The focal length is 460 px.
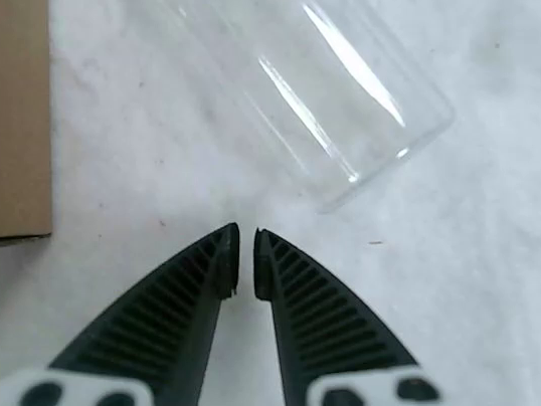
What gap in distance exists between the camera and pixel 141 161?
6.45 inches

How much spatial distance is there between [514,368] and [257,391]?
8.9 centimetres

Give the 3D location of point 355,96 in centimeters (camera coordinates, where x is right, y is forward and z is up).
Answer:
(2.9, 15.9, 3.7)

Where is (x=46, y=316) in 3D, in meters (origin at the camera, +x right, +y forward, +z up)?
(-0.081, 0.165, -0.041)

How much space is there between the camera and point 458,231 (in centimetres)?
16.1

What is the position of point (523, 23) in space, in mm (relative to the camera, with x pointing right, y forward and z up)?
(86, 157, 61)

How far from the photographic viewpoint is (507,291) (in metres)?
0.161

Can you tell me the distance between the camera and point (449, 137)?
160mm

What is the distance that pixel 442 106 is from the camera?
159 mm

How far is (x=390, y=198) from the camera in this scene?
6.34 inches

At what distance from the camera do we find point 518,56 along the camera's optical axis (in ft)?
0.516

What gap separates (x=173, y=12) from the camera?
160mm

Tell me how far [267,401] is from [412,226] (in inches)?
3.13

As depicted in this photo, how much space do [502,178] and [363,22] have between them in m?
0.071

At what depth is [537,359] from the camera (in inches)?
6.36

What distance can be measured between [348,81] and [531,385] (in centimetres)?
12.2

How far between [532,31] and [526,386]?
12.1 centimetres

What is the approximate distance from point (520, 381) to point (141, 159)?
15.3 cm
